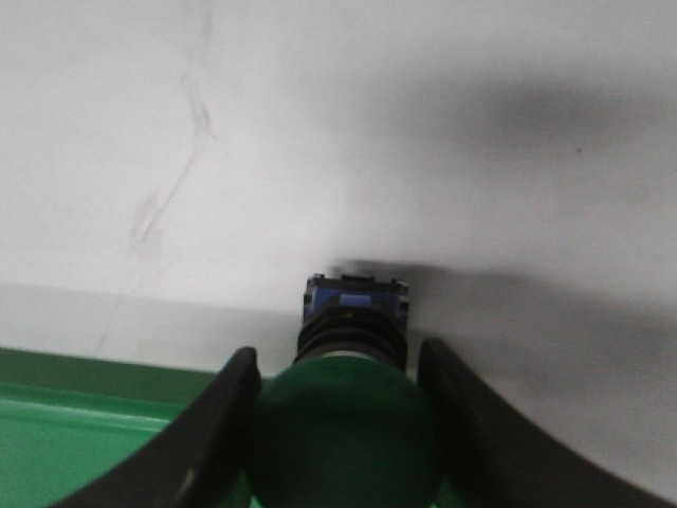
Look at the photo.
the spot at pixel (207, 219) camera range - 0.177 meters
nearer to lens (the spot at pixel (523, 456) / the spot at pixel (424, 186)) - the spot at pixel (523, 456)
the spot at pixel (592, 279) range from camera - 0.175 meters
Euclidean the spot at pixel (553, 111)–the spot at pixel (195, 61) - 0.115 meters
